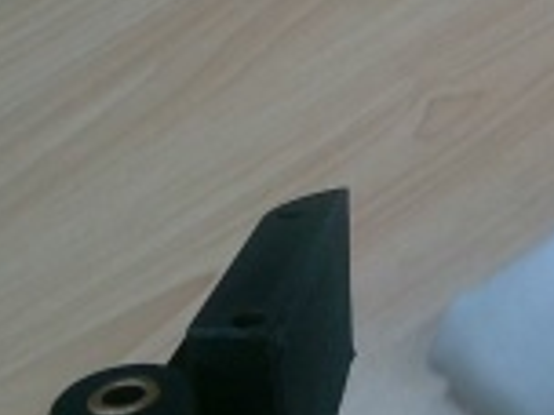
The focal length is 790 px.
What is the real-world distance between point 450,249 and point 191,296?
0.07 meters

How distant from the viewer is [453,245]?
18.6cm

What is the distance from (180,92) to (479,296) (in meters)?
0.13

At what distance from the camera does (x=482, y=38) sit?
0.22 metres

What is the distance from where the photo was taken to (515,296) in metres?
0.15

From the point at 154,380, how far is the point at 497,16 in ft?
0.58

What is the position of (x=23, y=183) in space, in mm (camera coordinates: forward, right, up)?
(255, -72, 7)

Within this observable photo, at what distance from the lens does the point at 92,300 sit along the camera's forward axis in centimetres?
22.1

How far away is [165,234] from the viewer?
0.22 m

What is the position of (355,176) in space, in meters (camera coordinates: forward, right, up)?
(0.208, 0.021, 0.008)

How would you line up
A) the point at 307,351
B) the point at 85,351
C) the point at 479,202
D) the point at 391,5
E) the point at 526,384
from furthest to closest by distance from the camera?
1. the point at 391,5
2. the point at 85,351
3. the point at 479,202
4. the point at 526,384
5. the point at 307,351

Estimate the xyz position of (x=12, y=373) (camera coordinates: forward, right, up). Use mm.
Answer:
(218, -64, -42)

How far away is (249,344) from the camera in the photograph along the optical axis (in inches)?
2.87

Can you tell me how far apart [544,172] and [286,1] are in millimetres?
109

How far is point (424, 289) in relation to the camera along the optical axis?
183mm

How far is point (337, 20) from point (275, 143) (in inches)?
1.86

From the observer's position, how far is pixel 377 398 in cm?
17.4

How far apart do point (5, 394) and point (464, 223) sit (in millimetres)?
121

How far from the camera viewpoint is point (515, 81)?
0.20 meters

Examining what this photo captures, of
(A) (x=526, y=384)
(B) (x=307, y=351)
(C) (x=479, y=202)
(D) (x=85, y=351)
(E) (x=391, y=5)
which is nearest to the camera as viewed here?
(B) (x=307, y=351)

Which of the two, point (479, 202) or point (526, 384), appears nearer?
point (526, 384)

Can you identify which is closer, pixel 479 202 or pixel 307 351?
pixel 307 351

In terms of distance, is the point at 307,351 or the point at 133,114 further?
the point at 133,114
